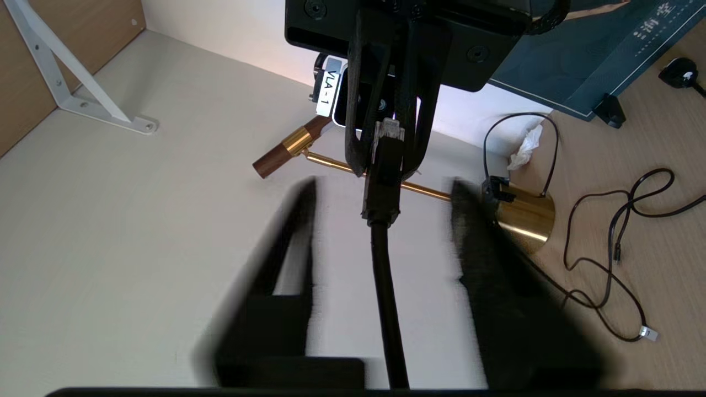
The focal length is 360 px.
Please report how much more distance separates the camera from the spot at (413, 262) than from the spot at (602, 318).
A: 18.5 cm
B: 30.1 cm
A
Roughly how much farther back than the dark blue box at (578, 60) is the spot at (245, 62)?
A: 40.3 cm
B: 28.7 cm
B
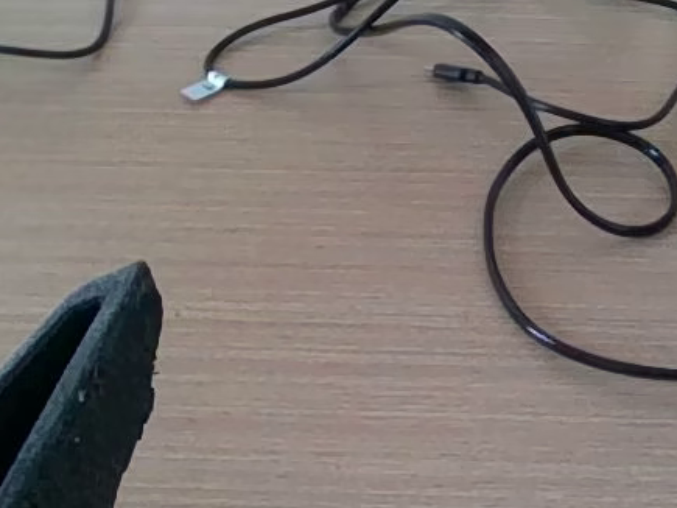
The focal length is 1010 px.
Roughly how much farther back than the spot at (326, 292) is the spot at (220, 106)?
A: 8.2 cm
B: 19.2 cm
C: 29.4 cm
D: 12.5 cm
A
